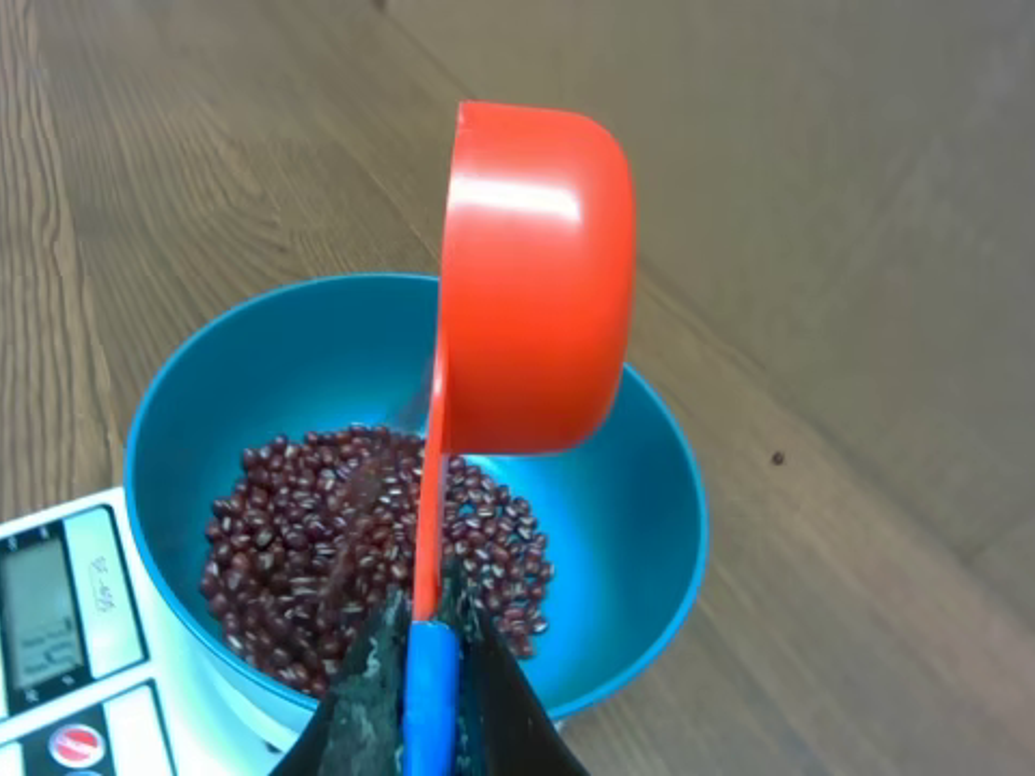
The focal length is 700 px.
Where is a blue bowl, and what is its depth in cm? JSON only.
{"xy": [309, 358], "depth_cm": 26.7}
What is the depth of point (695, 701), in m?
0.276
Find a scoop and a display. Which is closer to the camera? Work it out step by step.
Scoop: pixel (533, 320), depth ~ 10.0 cm
Display: pixel (39, 628), depth ~ 23.1 cm
Comparison: 10.0 < 23.1
Answer: scoop
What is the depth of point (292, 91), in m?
0.634
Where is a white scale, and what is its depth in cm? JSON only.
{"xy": [78, 690], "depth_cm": 21.8}
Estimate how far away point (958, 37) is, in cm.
32.3
